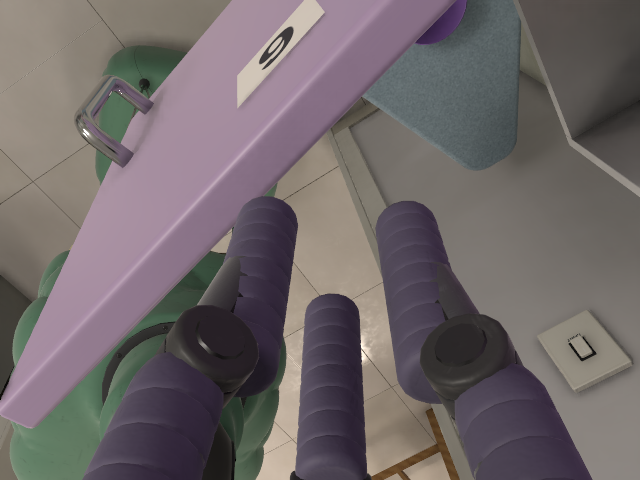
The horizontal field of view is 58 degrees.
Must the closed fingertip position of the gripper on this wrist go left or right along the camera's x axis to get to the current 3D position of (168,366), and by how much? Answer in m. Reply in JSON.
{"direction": "left", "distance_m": 0.024}

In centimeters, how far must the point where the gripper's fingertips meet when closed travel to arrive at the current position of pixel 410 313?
3.2

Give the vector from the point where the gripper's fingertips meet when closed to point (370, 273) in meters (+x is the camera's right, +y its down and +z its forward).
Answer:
(0.183, 0.114, 2.022)

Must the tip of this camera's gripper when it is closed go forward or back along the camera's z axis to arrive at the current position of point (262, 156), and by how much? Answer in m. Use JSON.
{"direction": "forward", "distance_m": 0.029}

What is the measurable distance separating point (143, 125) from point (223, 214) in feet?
0.723

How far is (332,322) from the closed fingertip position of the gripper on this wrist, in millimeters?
12

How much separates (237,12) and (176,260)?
22.2 centimetres

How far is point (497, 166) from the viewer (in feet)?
3.986

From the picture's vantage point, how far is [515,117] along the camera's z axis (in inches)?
37.56

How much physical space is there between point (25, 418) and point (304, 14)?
0.164 metres

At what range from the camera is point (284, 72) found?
17.0cm

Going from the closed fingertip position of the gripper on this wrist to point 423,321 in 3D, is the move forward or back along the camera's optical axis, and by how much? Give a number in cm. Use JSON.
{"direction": "back", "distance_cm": 3.3}

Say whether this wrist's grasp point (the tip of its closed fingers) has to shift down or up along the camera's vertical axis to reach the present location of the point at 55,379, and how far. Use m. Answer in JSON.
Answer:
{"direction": "down", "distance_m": 0.035}

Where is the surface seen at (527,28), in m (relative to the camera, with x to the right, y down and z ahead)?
(0.160, -0.164, 0.450)

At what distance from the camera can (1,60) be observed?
1628 mm

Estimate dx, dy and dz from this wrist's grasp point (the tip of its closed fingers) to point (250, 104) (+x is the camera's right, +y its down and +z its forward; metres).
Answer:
(-0.025, -0.051, 0.049)

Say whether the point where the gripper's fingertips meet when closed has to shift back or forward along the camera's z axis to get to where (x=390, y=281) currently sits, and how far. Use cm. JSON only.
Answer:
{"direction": "back", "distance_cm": 1.8}

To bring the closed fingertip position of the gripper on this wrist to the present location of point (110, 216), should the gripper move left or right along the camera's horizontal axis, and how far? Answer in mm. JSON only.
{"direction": "left", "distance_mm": 93}

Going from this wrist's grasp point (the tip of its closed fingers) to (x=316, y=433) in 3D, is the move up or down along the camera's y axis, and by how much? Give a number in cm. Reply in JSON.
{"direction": "down", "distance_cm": 2.7}

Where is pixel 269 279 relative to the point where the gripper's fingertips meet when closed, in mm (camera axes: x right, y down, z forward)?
(-13, -3, -23)
